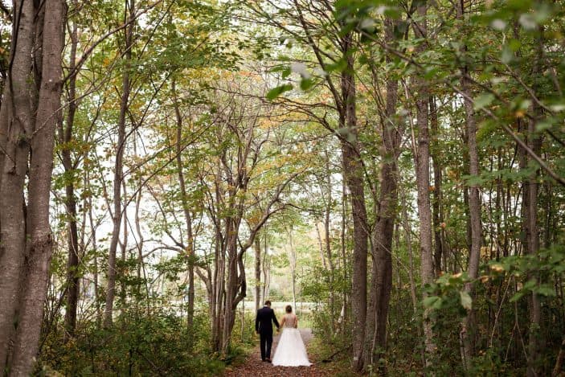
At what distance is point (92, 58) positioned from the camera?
8547 mm

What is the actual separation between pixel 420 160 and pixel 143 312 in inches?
219

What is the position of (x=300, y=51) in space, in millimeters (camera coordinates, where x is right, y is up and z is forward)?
(608, 4696, 16750)

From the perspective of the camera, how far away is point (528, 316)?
7953mm

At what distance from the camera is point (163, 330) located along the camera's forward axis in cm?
852

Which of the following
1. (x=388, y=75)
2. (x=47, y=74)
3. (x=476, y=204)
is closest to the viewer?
(x=47, y=74)

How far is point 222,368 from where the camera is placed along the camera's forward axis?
11.0 meters

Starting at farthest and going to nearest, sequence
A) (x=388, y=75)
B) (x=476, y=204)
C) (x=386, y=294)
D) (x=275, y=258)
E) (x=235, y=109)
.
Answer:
(x=275, y=258), (x=235, y=109), (x=386, y=294), (x=388, y=75), (x=476, y=204)

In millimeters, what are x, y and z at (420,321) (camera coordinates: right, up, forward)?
(1539, -1476, 5426)

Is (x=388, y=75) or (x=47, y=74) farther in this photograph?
(x=388, y=75)

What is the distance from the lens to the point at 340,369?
441 inches

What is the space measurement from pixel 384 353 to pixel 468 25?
4.53 metres

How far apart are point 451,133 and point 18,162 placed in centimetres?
1056

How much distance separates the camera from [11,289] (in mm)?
4586

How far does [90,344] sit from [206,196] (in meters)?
5.21

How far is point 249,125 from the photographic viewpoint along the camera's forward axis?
1484cm

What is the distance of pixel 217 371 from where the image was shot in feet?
34.6

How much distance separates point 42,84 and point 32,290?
2.05 meters

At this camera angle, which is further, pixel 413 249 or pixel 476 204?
pixel 413 249

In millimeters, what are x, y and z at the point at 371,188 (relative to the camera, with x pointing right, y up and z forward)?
(1437, 0, 7852)

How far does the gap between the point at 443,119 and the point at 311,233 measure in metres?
26.2

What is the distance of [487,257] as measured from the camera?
340 inches

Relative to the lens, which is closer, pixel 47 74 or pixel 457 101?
pixel 47 74
